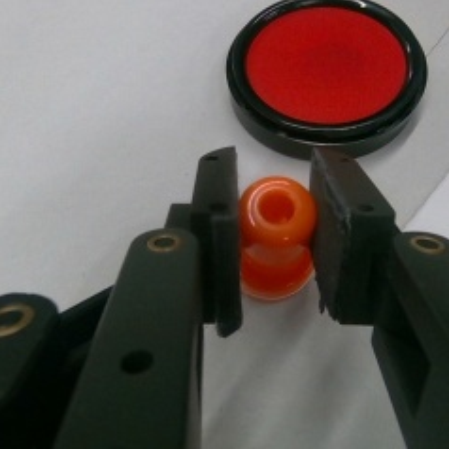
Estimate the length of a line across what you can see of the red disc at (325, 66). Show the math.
Actual size: about 5.4 cm
Edges: (246, 66), (406, 66)
Apparent size = 406 - 246 = 160 px
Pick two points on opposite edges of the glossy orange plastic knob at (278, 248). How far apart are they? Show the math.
Actual size: about 3.3 cm
Edges: (278, 178), (278, 299)
Apparent size = 299 - 178 = 121 px
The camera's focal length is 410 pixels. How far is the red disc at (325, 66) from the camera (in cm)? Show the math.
Depth = focal length * actual size / apparent size = 410 * 5.4 / 160 = 13.8 cm
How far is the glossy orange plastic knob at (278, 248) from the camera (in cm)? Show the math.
Depth = focal length * actual size / apparent size = 410 * 3.3 / 121 = 11.2 cm
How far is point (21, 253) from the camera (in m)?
0.130
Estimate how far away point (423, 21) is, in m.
0.162
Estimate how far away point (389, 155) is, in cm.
13.7
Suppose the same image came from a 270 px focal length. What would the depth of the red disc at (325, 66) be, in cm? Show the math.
Depth = focal length * actual size / apparent size = 270 * 5.4 / 160 = 9.1 cm
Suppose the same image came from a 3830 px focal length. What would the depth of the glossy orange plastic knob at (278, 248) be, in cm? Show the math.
Depth = focal length * actual size / apparent size = 3830 * 3.3 / 121 = 104.5 cm
